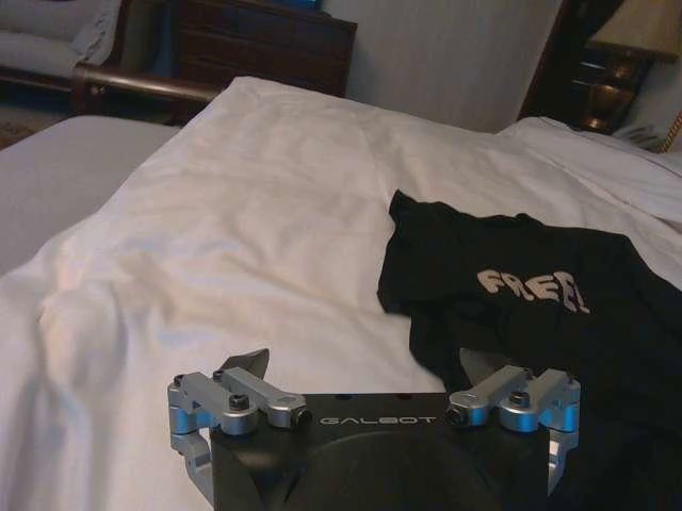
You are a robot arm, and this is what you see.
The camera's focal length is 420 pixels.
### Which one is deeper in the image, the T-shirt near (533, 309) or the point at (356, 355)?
the T-shirt near (533, 309)

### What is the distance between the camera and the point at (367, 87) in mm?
3325 mm

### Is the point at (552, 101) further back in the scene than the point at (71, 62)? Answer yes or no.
yes

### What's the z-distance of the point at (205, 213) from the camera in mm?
525 mm

